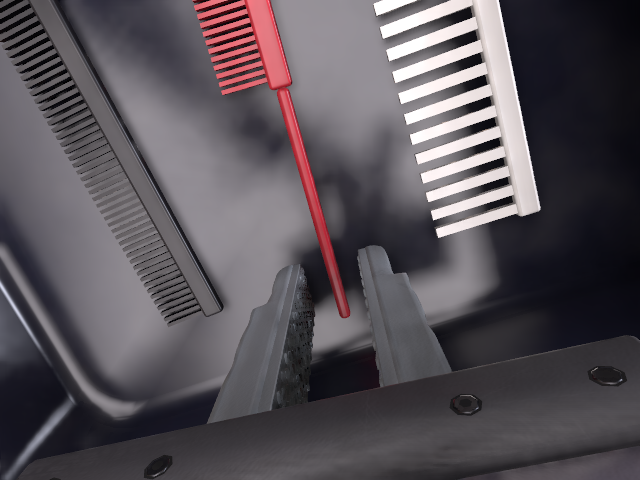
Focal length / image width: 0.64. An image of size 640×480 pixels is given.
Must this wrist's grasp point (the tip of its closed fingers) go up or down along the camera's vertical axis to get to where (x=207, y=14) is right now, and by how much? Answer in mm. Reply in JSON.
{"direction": "up", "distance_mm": 100}

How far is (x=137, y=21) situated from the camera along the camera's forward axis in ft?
0.513

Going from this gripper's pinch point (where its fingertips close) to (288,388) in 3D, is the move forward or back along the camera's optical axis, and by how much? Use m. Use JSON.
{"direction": "back", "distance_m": 0.076}

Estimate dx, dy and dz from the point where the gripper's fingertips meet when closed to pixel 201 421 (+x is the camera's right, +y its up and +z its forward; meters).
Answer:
(-0.060, -0.063, 0.003)

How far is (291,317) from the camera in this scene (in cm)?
13.7

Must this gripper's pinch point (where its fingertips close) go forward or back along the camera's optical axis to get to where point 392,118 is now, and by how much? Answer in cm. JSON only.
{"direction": "back", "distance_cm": 2.1}

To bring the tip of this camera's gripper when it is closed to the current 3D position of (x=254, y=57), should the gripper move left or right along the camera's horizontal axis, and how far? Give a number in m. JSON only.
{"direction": "left", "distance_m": 0.031}

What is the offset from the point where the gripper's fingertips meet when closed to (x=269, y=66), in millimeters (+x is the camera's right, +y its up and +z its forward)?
(-26, 82, -30)

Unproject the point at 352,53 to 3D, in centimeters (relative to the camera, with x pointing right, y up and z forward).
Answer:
(1.2, 7.0, 15.7)

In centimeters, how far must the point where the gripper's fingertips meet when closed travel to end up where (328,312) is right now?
1.6

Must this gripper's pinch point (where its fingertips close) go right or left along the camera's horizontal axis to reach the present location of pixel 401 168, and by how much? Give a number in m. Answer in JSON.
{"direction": "right", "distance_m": 0.026}

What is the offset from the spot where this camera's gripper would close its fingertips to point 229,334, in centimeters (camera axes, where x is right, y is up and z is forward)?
(-4.9, -2.6, 0.9)

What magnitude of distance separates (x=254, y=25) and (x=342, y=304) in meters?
0.115

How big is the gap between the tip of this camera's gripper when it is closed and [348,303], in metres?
0.012

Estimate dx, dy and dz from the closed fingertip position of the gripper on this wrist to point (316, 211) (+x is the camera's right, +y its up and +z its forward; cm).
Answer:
(-0.8, 3.0, -1.4)

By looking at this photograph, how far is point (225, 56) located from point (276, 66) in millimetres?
19

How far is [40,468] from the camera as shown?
0.076 m

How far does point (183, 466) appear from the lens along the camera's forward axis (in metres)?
0.067

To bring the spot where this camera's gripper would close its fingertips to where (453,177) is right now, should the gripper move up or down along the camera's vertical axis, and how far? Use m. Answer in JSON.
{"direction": "up", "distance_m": 0.044}
